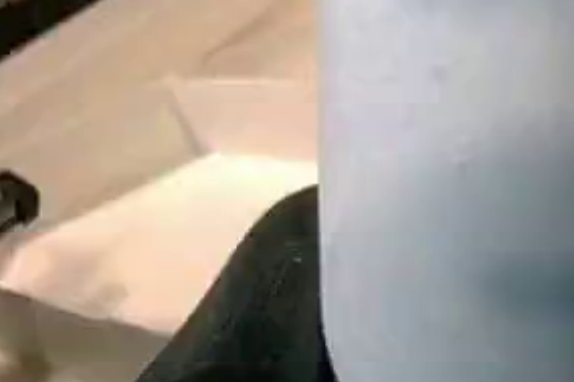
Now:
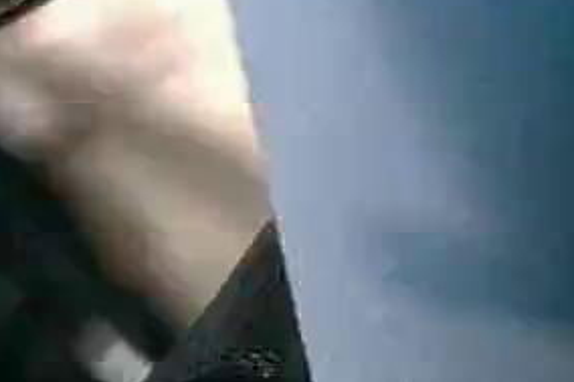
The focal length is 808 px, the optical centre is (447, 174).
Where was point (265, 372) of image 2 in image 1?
on the gripper
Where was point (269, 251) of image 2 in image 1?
on the gripper
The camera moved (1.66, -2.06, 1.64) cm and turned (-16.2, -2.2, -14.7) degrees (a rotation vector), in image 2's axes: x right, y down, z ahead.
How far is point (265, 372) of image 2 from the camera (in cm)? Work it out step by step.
Same point in image 1: it moves with the camera, so can't triangulate
Depth by eye ≈ 7.1 cm
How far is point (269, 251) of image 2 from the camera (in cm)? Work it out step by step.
Same point in image 1: it moves with the camera, so can't triangulate
Depth by eye ≈ 8.3 cm
